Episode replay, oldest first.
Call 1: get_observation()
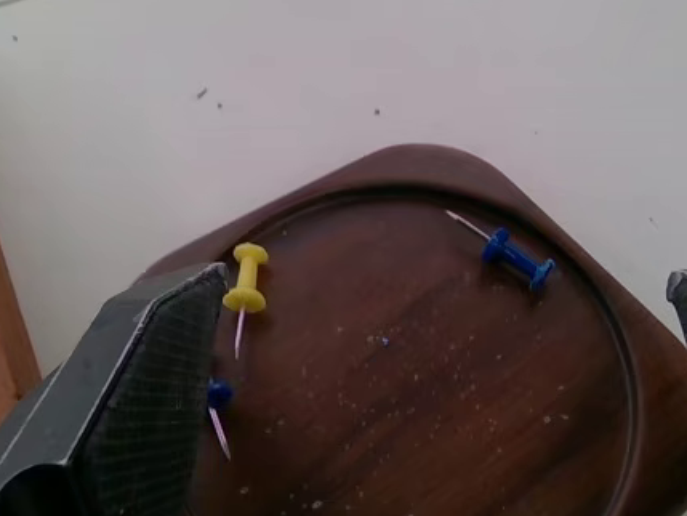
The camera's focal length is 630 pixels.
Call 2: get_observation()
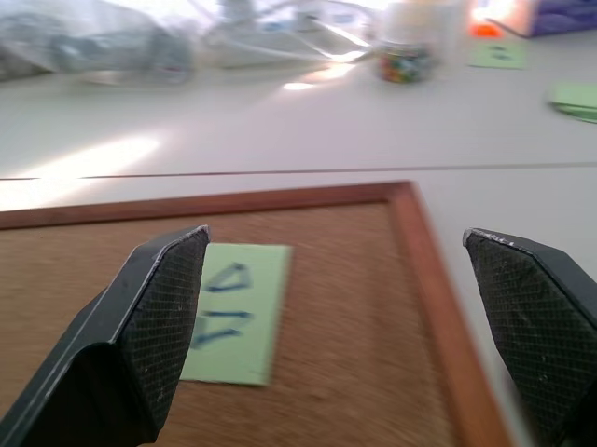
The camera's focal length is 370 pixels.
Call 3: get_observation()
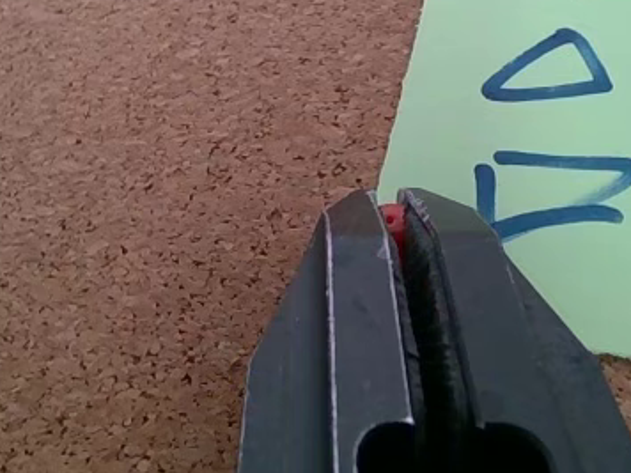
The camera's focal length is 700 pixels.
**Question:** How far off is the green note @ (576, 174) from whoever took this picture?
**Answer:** 0.112 meters

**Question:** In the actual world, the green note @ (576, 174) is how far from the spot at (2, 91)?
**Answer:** 0.114 meters

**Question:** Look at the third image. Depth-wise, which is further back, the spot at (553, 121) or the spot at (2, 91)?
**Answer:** the spot at (2, 91)

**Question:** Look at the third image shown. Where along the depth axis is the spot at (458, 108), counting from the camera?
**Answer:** 0.123 meters

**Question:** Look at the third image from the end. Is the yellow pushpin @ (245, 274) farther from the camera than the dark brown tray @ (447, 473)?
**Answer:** yep

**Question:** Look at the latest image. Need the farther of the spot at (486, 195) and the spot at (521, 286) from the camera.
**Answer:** the spot at (486, 195)

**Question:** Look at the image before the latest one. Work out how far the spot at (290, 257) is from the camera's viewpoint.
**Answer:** 0.199 meters

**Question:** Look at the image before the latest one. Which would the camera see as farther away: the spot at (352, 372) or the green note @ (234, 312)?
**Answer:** the green note @ (234, 312)

